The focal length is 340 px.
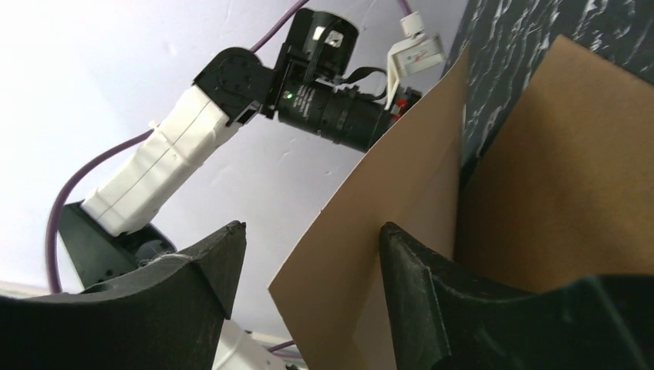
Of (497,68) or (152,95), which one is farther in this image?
(152,95)

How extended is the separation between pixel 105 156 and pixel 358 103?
0.850ft

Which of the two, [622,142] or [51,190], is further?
[51,190]

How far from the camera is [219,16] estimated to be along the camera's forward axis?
49.1 centimetres

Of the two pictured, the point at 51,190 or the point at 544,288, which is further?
the point at 51,190

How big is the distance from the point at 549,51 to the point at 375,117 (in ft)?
0.50

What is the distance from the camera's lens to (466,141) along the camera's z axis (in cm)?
35.5

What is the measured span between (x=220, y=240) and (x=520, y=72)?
287 mm

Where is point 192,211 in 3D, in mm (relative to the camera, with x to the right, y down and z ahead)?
(-260, 45, 643)

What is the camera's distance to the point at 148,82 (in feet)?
1.77

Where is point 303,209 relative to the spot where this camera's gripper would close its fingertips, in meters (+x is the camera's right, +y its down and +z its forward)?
(-0.037, 0.021, 0.477)

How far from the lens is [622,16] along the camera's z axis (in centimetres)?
19.2

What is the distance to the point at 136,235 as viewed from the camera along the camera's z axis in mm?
378

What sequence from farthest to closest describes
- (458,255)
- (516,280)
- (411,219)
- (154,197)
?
(154,197) → (458,255) → (516,280) → (411,219)

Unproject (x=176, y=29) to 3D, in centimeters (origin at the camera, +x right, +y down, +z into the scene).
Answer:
(-22.8, -24.1, 50.3)

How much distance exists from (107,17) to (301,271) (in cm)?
58.3

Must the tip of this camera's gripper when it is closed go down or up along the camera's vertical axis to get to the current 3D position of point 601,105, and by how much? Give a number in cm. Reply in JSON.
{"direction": "up", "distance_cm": 6.5}

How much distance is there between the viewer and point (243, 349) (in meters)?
0.39

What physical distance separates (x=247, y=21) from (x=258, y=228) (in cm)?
36.2

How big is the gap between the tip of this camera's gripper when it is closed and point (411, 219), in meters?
0.05

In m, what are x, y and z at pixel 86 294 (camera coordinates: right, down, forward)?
(-0.048, 0.021, 0.066)

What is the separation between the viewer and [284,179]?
60.1 cm

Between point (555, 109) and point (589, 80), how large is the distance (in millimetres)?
27

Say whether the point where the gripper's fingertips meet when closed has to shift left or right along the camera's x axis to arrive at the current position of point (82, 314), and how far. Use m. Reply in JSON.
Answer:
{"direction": "left", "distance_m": 0.029}

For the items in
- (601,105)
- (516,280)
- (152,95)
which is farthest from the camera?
(152,95)

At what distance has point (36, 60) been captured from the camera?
53.7cm

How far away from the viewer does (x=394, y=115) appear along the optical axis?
33.1cm
